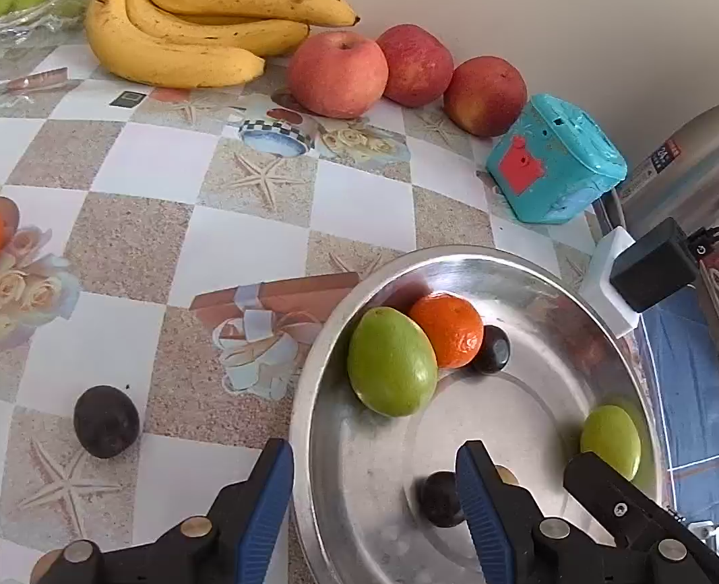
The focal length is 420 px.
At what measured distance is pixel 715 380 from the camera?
1.120 feet

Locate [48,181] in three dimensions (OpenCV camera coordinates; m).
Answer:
(-0.185, -0.072, 0.191)

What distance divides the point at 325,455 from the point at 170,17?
0.346m

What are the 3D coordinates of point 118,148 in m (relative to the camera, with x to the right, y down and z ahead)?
(-0.149, -0.094, 0.217)

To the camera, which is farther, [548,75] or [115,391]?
[548,75]

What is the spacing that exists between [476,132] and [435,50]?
0.285 feet

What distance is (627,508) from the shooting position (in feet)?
0.357

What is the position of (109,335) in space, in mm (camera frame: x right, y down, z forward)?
(-117, 17, 167)

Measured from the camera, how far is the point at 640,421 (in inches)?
8.57

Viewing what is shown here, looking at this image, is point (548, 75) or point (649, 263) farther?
point (548, 75)

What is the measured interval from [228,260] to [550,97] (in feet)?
0.868

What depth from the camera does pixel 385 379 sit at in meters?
0.165

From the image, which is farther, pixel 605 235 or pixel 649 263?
pixel 605 235

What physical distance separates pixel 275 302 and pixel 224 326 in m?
0.029

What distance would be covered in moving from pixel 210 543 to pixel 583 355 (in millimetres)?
252

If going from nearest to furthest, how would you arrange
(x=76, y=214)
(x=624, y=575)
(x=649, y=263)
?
(x=624, y=575)
(x=76, y=214)
(x=649, y=263)

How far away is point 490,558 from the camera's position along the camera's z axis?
0.072 metres

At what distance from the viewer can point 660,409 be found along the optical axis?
27.5cm

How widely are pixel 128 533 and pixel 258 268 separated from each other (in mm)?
143

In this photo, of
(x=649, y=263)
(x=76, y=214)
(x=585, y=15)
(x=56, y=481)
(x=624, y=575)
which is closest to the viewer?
(x=624, y=575)

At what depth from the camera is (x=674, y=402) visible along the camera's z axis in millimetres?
288

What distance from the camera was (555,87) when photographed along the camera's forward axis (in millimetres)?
401

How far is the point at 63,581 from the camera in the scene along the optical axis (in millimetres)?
47
